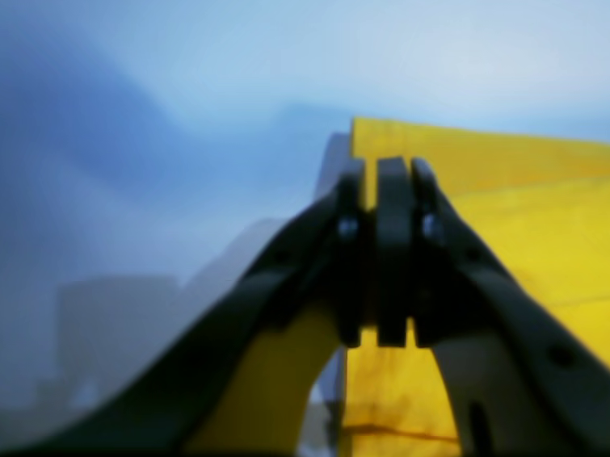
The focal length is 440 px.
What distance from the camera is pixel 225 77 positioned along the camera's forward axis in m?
0.205

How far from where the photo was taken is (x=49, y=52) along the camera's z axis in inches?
8.48

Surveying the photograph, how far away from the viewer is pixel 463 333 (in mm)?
80

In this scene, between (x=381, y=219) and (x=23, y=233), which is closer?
(x=381, y=219)

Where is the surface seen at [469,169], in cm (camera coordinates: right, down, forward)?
(7.2, -2.6, 18.3)

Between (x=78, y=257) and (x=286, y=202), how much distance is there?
0.315 feet

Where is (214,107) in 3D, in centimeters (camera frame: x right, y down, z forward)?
(-3.9, -5.5, 20.6)

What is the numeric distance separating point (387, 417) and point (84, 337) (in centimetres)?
14.1

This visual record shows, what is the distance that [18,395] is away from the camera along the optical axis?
0.224 meters

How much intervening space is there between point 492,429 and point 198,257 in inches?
6.36

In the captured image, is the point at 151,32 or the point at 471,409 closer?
the point at 471,409

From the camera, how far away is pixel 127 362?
21.6cm

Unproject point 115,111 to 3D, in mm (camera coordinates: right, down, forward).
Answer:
(-83, -53, 213)

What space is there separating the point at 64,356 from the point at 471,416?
19.7cm

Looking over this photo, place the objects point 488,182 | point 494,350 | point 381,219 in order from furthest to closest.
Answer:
point 488,182 > point 381,219 > point 494,350

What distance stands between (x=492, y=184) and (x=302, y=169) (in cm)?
8.5

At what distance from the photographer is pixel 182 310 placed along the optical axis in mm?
212

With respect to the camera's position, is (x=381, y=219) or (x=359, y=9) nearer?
(x=381, y=219)

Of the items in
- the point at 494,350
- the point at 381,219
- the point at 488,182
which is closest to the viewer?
the point at 494,350

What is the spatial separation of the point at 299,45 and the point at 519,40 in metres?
0.102

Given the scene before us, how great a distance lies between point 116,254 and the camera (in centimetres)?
21.5

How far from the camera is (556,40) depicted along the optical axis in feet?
0.604

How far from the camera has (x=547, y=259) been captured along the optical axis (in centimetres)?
17.6
